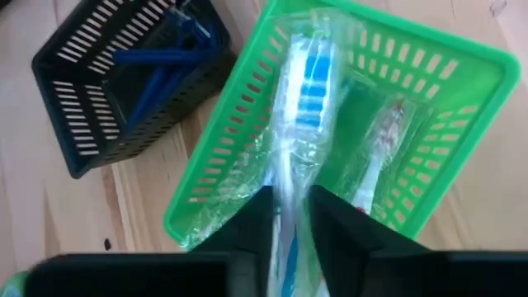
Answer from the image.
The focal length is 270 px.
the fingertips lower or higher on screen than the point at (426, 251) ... higher
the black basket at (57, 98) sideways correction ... 18.3 centimetres to the left
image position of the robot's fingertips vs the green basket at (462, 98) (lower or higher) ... lower
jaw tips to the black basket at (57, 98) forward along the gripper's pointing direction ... 12.0 centimetres
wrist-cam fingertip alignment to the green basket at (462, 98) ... 7.6 centimetres to the right / 3.5 centimetres up
